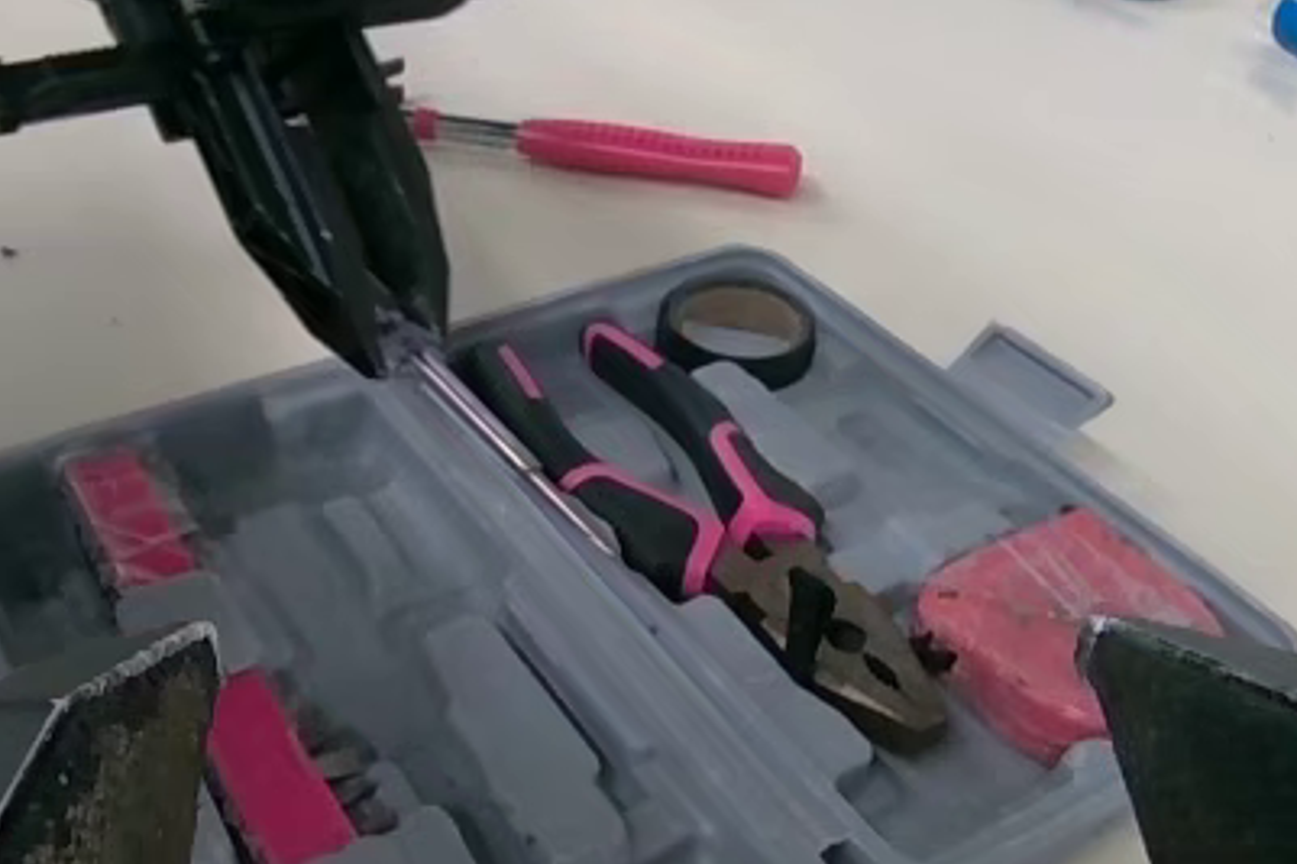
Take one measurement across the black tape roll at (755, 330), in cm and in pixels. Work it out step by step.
True span ≈ 4.3 cm
Endpoints: (661, 309), (812, 344)
Apparent span = √((812 - 661)² + (344 - 309)²) = 155 px
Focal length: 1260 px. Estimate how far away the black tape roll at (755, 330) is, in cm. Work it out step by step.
Distance from the camera = focal length · true span / apparent span = 1260 · 4.3 / 155 = 35.0 cm
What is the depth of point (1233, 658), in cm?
8.5
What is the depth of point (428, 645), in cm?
26.3
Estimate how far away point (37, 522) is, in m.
0.285
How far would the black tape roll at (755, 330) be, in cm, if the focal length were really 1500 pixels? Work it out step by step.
Distance from the camera = focal length · true span / apparent span = 1500 · 4.3 / 155 = 41.6 cm
